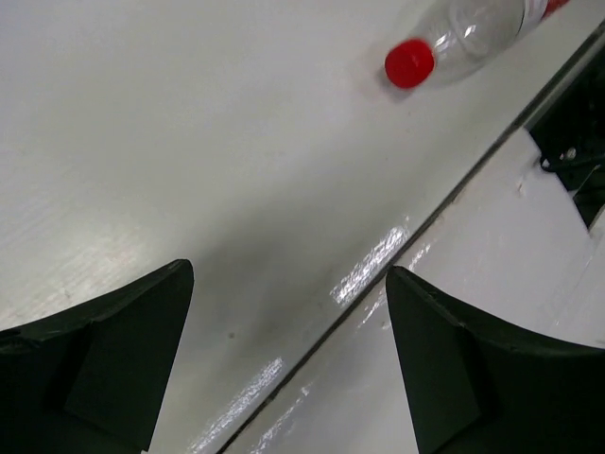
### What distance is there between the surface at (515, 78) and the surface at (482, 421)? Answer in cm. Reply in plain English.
Straight-line distance, the surface at (515, 78) to the surface at (482, 421): 36.2 cm.

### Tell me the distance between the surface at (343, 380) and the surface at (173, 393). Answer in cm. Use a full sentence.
As the crow flies, the surface at (343, 380) to the surface at (173, 393) is 10.9 cm.

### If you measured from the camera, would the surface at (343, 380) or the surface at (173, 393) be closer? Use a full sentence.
In the comparison between the surface at (343, 380) and the surface at (173, 393), the closer to the camera is the surface at (173, 393).

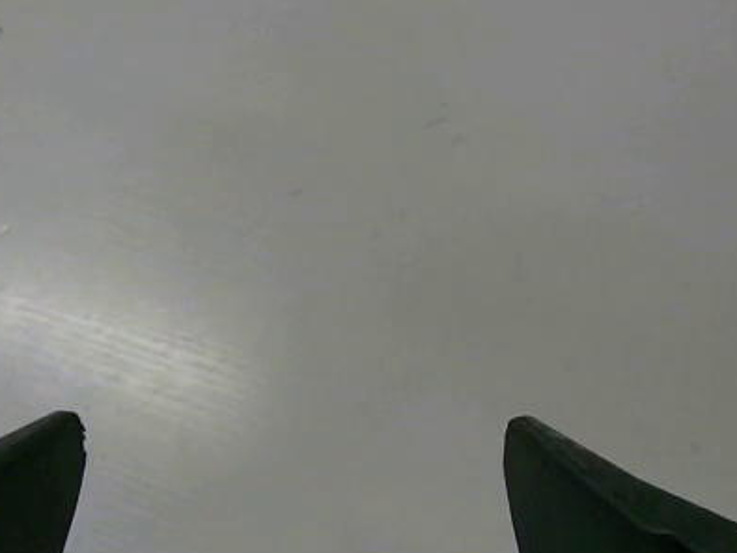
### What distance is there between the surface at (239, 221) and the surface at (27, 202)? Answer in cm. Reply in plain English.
Straight-line distance, the surface at (239, 221) to the surface at (27, 202): 11.4 cm.

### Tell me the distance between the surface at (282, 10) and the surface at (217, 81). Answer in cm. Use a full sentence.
As the crow flies, the surface at (282, 10) to the surface at (217, 81) is 5.3 cm.

